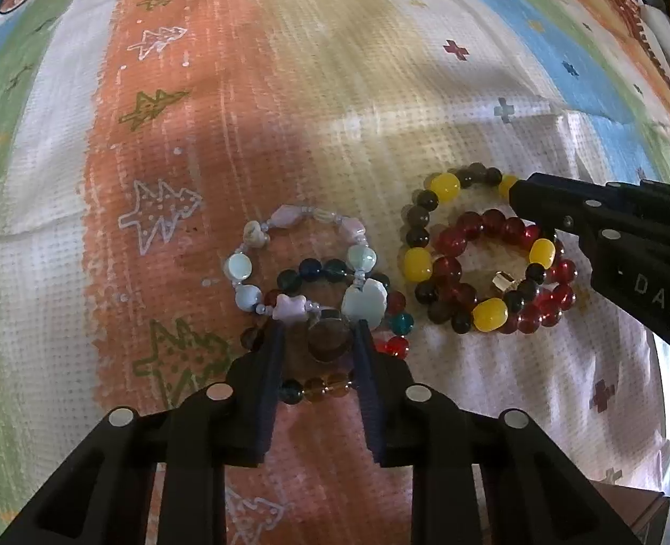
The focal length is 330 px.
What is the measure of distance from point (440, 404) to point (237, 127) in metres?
0.141

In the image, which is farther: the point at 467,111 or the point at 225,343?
the point at 467,111

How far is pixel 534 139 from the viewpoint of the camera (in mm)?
155

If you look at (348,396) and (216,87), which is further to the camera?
(216,87)

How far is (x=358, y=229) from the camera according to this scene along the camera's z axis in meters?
0.131

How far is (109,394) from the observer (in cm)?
10.3

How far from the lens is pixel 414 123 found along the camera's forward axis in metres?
0.148

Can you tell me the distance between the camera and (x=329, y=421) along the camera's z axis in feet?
0.383

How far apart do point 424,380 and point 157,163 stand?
15.4 cm

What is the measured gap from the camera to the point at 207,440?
2.38 inches

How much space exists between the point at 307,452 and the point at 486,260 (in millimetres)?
111

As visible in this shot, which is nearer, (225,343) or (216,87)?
(225,343)

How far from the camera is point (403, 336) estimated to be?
12.7cm

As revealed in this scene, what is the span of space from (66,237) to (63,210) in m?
0.016

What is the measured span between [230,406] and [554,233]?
0.148m

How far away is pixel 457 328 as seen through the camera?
12.7 centimetres

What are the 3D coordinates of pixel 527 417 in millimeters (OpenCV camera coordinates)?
(49, 37, 66)

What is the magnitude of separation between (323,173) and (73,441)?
0.166 metres

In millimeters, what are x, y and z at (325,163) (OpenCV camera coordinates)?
(-4, -48, 140)

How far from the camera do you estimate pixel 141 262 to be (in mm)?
121

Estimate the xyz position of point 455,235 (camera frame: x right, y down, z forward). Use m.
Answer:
(0.052, -0.015, 0.134)
